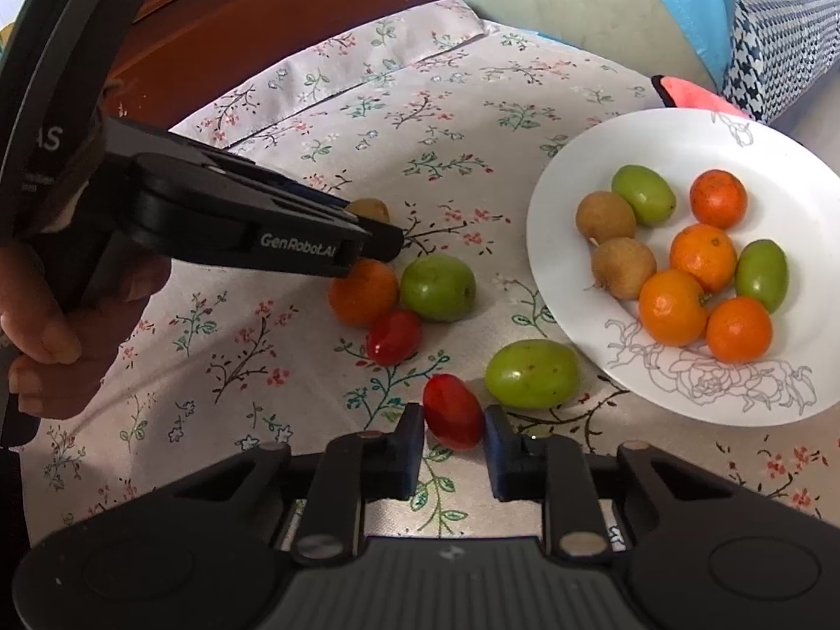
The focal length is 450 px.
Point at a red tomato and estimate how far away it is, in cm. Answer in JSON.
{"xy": [454, 411], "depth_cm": 13.8}
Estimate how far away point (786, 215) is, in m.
0.195
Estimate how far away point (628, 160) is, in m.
0.237
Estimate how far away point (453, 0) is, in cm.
40.3
